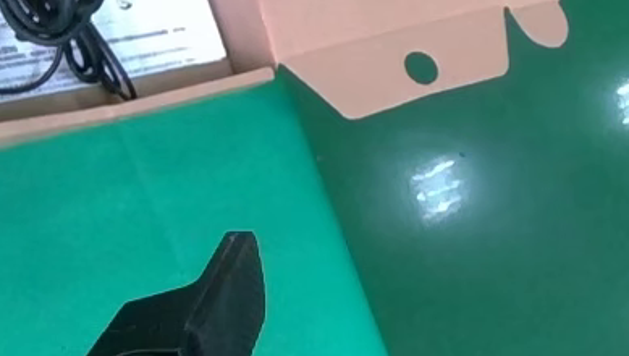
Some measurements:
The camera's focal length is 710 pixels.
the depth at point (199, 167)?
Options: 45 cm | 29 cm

45 cm

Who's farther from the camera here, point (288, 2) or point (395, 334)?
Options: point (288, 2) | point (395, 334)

point (395, 334)

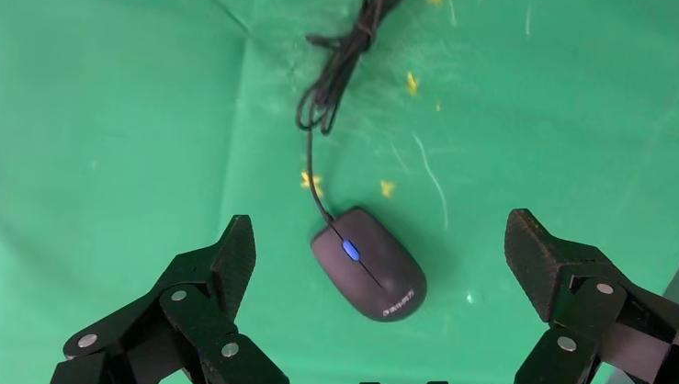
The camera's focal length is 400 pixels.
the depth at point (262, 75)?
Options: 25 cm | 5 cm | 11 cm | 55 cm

25 cm

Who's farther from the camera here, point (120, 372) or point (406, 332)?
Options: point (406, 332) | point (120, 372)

point (406, 332)

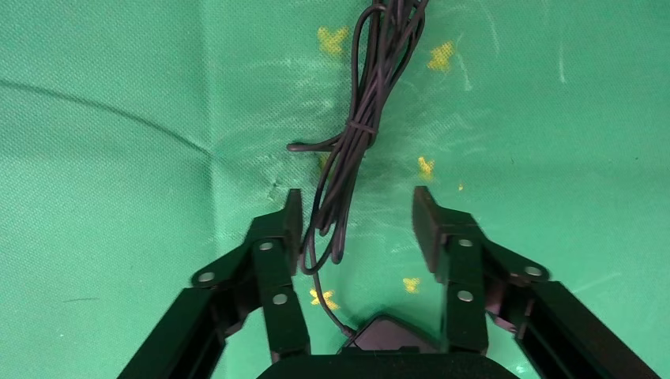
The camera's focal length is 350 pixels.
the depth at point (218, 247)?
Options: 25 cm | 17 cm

17 cm

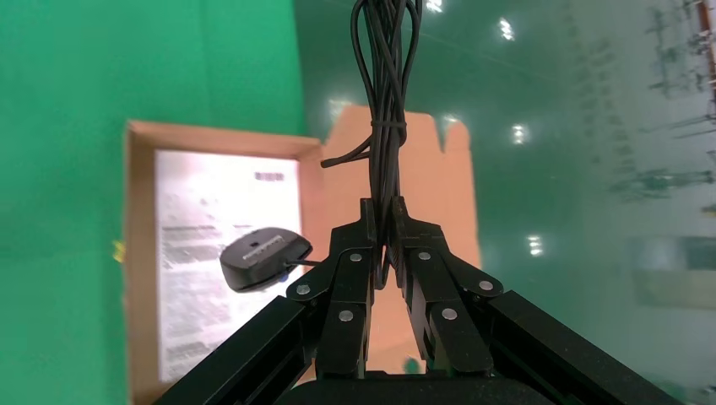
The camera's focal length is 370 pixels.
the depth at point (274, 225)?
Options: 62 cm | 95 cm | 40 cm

40 cm

